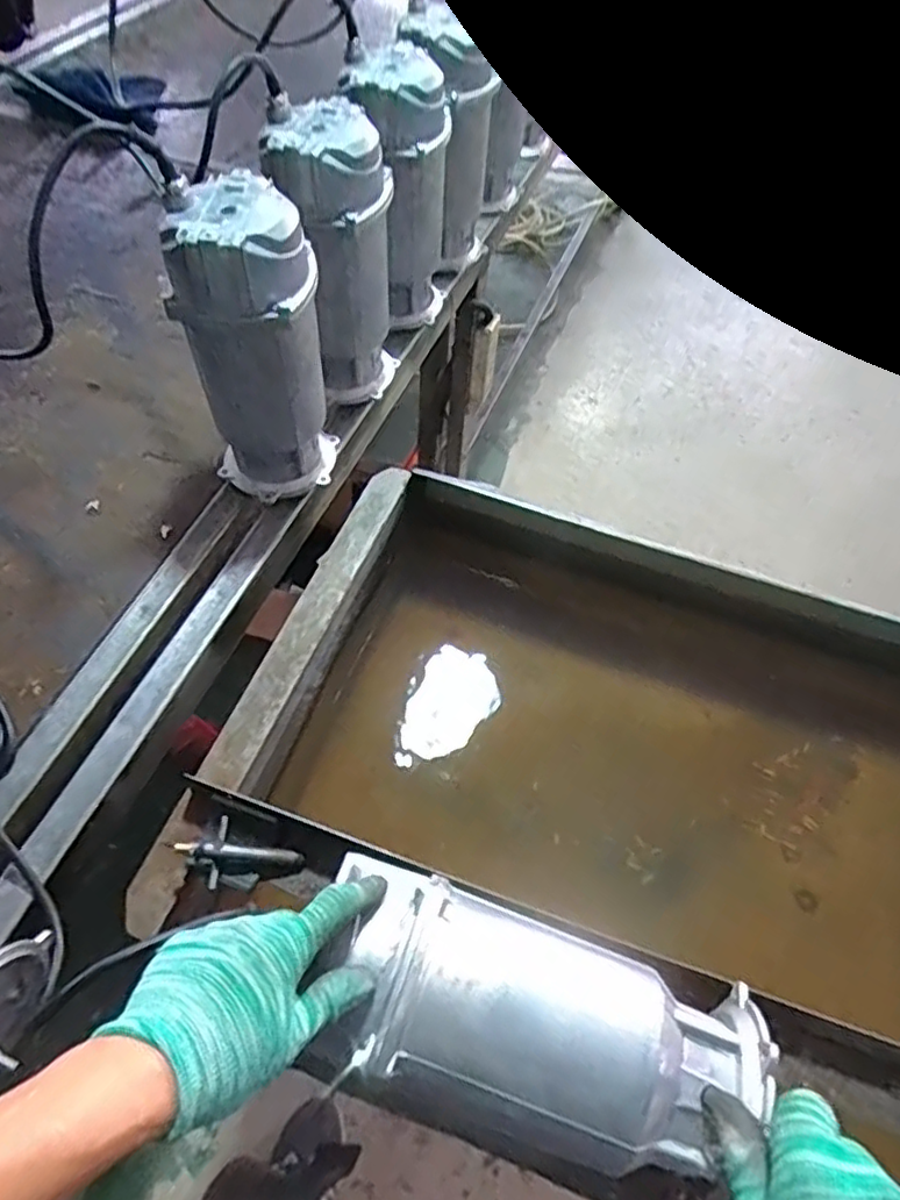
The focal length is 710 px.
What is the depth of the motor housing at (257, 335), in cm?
71.9
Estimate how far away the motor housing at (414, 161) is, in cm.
87.6
